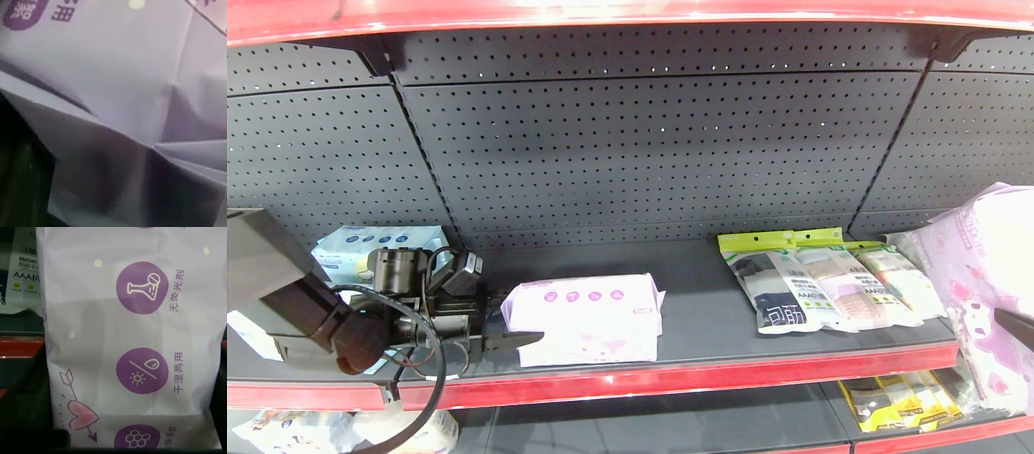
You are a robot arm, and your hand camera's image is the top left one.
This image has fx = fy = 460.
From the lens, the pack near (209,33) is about 3.2 inches away.
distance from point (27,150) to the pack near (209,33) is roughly 1.6 inches
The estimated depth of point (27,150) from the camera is 3.7 inches.
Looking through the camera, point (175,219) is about 3.8 inches away.
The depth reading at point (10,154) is 3.7 inches.
